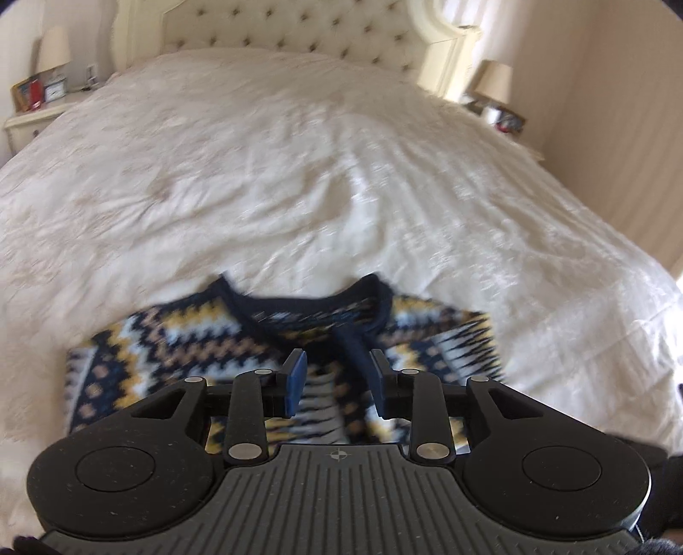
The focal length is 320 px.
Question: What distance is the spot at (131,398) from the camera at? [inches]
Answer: about 8.4 inches

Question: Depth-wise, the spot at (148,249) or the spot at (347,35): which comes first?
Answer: the spot at (148,249)

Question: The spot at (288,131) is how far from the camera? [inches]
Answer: about 26.2 inches

